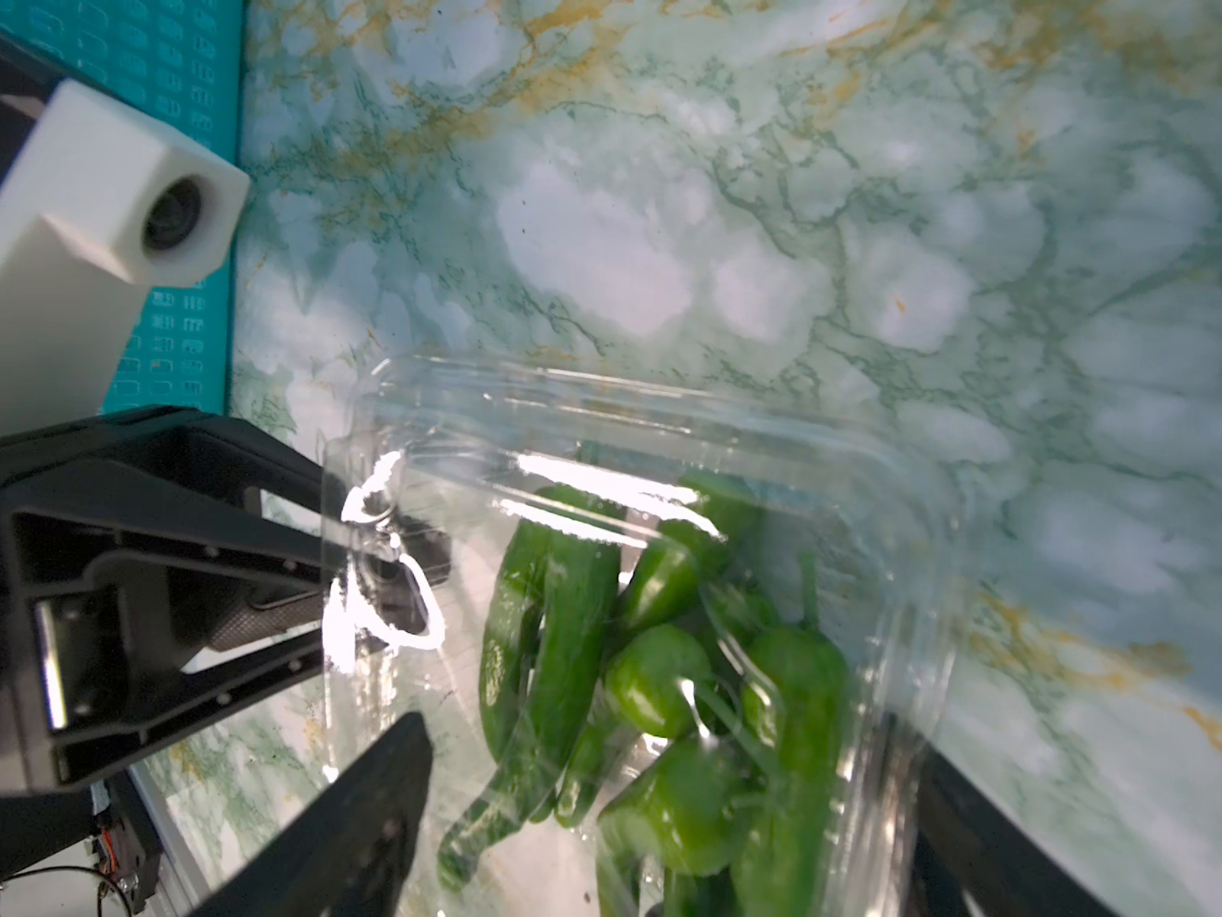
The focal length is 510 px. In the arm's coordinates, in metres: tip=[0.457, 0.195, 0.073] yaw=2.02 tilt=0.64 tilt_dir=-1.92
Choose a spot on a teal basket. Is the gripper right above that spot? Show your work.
Teal basket: pixel (155, 49)
Going straight down, the gripper lands at: (664, 707)
Gap right in the image ≈ -0.265 m
Gap up in the image ≈ 0.218 m
Image right, in the arm's axes = (cos(yaw), sin(yaw)) = (cos(2.02), sin(2.02)) = (-0.434, 0.901)
Image up, in the arm's axes = (-sin(yaw), cos(yaw)) = (-0.901, -0.434)
Move = gap right · image right + gap up · image up = -0.265 · (-0.434, 0.901) + 0.218 · (-0.901, -0.434) = (-0.081, -0.333) m
Target = tip + move = (0.457, 0.195) + (-0.081, -0.333) = (0.376, -0.138) m
Length of the move = √((-0.081)² + (-0.333)²) = 0.343 m
Lined up (within 0.02 m)? 0.343 ≥ 0.02, so no
